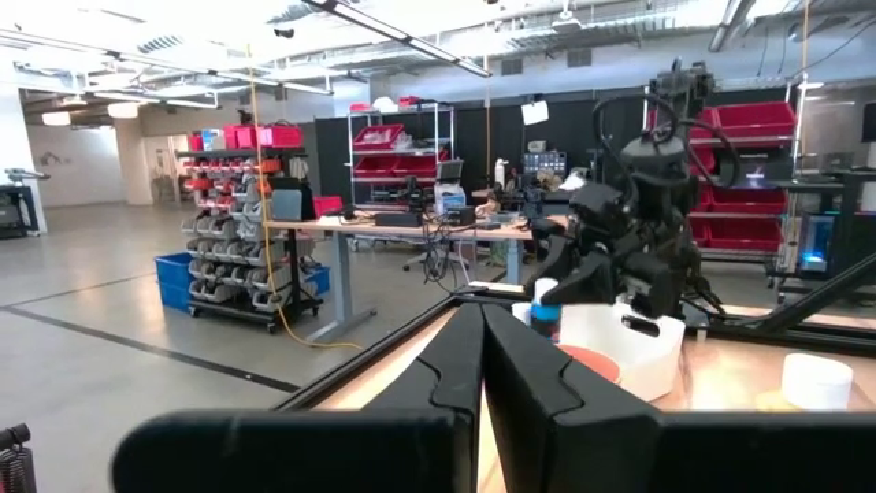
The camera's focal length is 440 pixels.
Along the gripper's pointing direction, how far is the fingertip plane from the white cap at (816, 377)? It's 9.5 cm.
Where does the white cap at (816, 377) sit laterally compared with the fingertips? For the white cap at (816, 377): 18.3 cm right.
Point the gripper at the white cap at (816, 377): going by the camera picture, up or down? Nudge it down.
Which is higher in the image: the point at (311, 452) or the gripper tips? The gripper tips are higher in the image.
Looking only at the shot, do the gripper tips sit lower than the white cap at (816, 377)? No.
